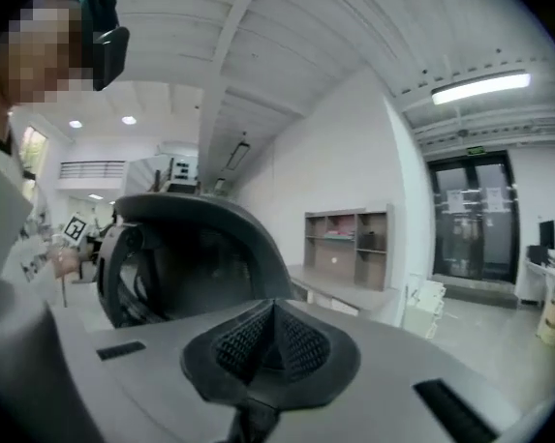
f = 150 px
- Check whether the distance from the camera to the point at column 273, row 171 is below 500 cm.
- yep
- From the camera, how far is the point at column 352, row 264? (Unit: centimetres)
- The point at column 352, row 264 has a depth from the camera of 117 cm.
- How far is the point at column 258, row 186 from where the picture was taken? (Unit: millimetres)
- Looking through the camera, the point at column 258, row 186 is about 2934 mm away.
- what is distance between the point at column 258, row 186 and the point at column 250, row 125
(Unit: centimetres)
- A string stretched from the point at column 258, row 186 to the point at column 250, row 125 would measure 116 cm.
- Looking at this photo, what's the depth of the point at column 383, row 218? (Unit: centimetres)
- The depth of the point at column 383, row 218 is 94 cm.
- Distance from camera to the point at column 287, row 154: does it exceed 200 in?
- nope
